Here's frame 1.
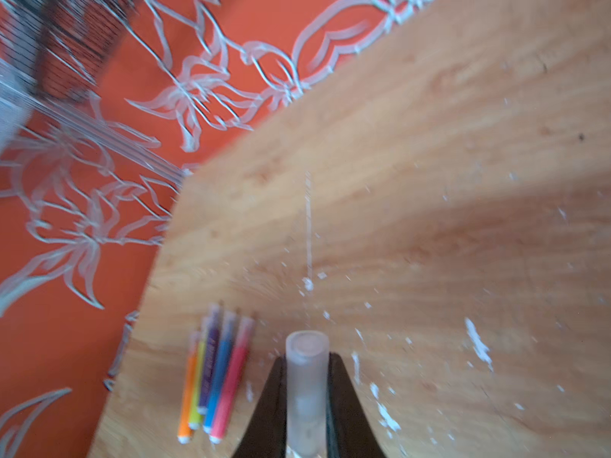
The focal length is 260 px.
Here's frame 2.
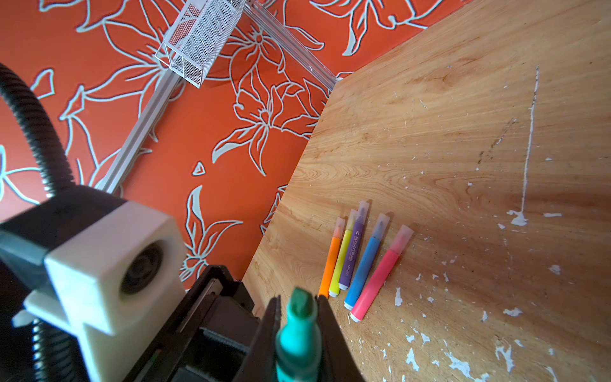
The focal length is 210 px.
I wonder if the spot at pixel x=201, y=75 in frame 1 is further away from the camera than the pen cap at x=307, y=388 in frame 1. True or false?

true

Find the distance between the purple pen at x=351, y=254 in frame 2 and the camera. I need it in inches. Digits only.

13.1

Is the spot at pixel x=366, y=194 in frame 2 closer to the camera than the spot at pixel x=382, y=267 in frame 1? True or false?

false

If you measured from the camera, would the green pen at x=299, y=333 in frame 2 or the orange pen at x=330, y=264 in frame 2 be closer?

green pen

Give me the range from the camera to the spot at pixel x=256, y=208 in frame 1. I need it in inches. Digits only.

18.1

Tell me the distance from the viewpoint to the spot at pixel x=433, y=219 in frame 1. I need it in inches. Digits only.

9.5

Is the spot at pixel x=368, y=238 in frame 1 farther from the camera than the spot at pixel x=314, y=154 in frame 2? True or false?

false

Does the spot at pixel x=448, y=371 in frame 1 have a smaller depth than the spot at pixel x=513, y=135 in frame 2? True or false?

true

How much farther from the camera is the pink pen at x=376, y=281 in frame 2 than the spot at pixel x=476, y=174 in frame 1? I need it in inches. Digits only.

1.8

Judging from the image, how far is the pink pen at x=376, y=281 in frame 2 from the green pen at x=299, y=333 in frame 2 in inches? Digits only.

9.6

